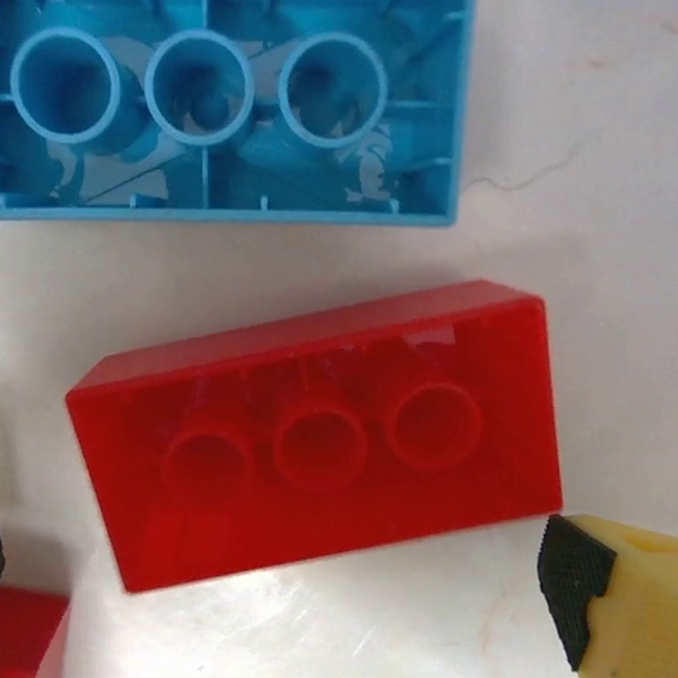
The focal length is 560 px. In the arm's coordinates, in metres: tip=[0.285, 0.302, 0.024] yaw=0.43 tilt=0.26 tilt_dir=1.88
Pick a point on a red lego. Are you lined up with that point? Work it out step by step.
Red lego: pixel (315, 452)
Where the gripper would land: (270, 537)
Error right in the image ≈ 0.006 m
Error up in the image ≈ 0.020 m
Image right, in the arm's axes = (cos(yaw), sin(yaw)) = (cos(0.43), sin(0.43)) = (0.909, 0.417)
Image up, in the arm's axes = (-sin(yaw), cos(yaw)) = (-0.417, 0.909)
Move = error right × image right + error up × image up = 0.006 × (0.909, 0.417) + 0.020 × (-0.417, 0.909) = (-0.003, 0.021) m
New position = tip + move = (0.285, 0.302) + (-0.003, 0.021) = (0.282, 0.323) m
Length of the move = √((-0.003)² + 0.021²) = 0.021 m
Lined up (within 0.02 m)? 0.021 ≥ 0.02, so no
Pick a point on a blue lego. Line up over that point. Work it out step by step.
Blue lego: pixel (195, 106)
Where the gripper would land: (270, 537)
Error right in the image ≈ -0.011 m
Error up in the image ≈ 0.069 m
Image right, in the arm's axes = (cos(yaw), sin(yaw)) = (cos(0.43), sin(0.43)) = (0.909, 0.417)
Image up, in the arm's axes = (-sin(yaw), cos(yaw)) = (-0.417, 0.909)
Move = error right × image right + error up × image up = -0.011 × (0.909, 0.417) + 0.069 × (-0.417, 0.909) = (-0.039, 0.058) m
New position = tip + move = (0.285, 0.302) + (-0.039, 0.058) = (0.246, 0.360) m
Length of the move = √((-0.039)² + 0.058²) = 0.070 m
Already lined up (within 0.02 m)? 0.070 ≥ 0.02, so no
